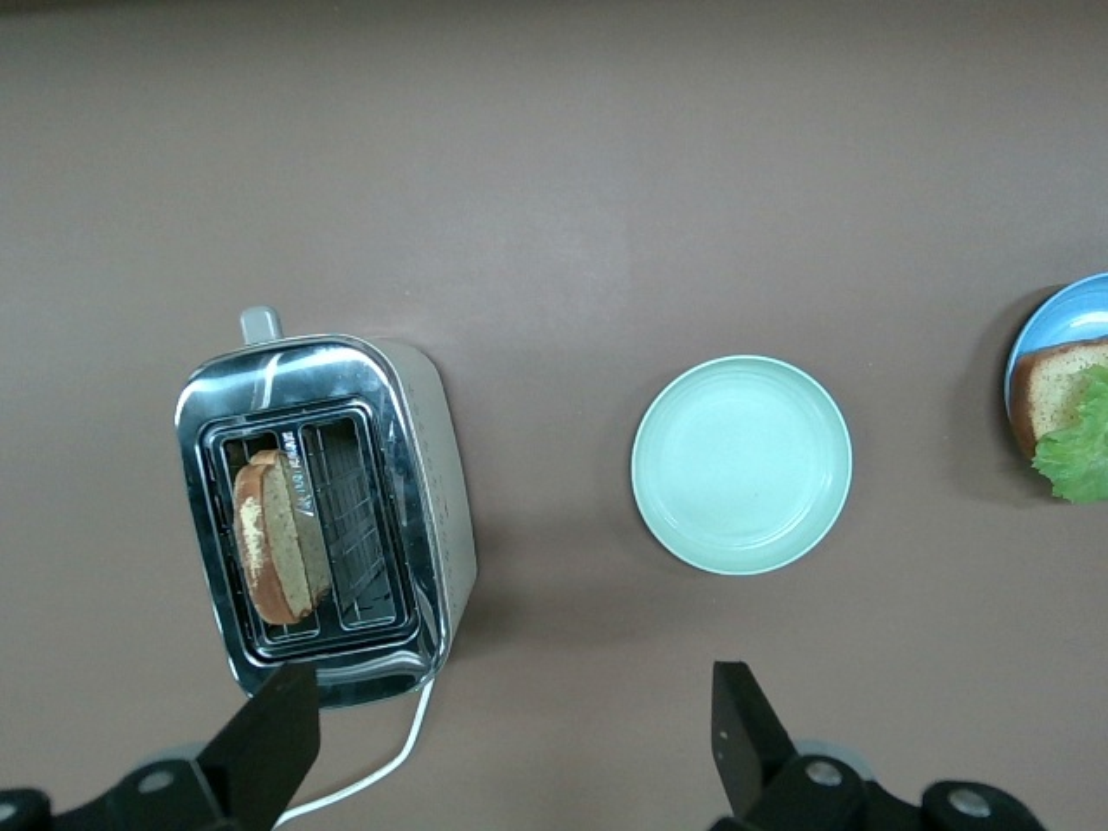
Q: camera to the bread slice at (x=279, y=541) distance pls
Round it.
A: It's roughly 40 centimeters from the lens.
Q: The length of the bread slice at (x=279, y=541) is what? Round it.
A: around 11 centimeters
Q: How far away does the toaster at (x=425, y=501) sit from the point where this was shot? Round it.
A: Approximately 44 centimeters.
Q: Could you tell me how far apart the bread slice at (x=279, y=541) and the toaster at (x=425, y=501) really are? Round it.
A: The distance is about 9 centimeters.
